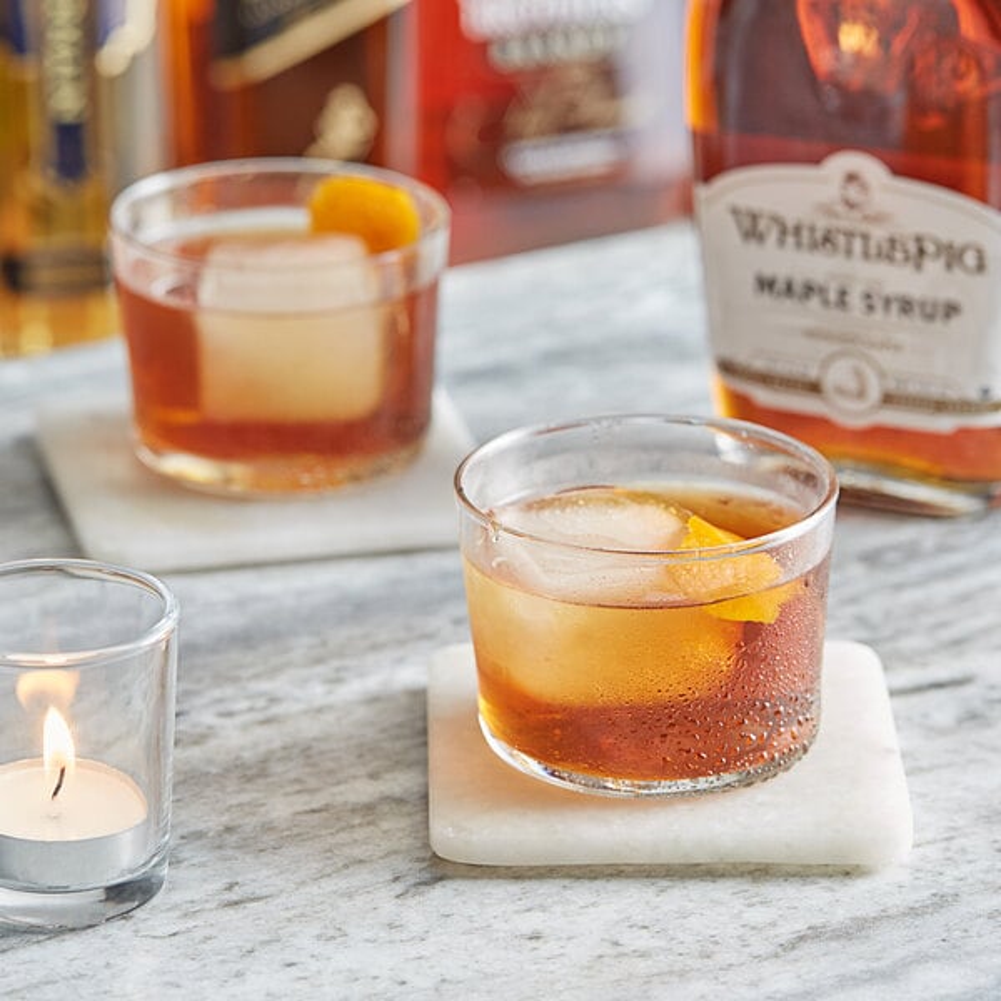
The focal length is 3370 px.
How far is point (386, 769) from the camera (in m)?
0.759
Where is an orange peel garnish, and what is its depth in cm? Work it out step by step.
Location: (731, 578)
Opposite edges: (681, 544), (781, 609)
Apparent size = sqrt((781 - 681)**2 + (609 - 544)**2) = 119 px
True size ~ 2.5 cm
Distance = focal length * true size / apparent size = 3370 * 2.5 / 119 = 70.8 cm
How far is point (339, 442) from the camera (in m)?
0.893
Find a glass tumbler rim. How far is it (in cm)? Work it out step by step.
Location: (659, 419)
Opposite edges: (452, 479), (836, 489)
Apparent size = sqrt((836 - 452)**2 + (489 - 479)**2) = 384 px
True size ~ 8.6 cm
Distance = focal length * true size / apparent size = 3370 * 8.6 / 384 = 75.5 cm
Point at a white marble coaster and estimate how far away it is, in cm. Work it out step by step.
Location: (691, 826)
Opposite edges: (431, 796), (905, 786)
Apparent size = sqrt((905 - 431)**2 + (796 - 786)**2) = 474 px
True size ~ 10.2 cm
Distance = focal length * true size / apparent size = 3370 * 10.2 / 474 = 72.5 cm
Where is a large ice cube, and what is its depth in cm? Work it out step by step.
Location: (601, 543)
Opposite edges: (494, 551), (683, 536)
Apparent size = sqrt((683 - 494)**2 + (551 - 536)**2) = 190 px
True size ~ 4.1 cm
Distance = focal length * true size / apparent size = 3370 * 4.1 / 190 = 72.7 cm
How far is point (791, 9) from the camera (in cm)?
86.5
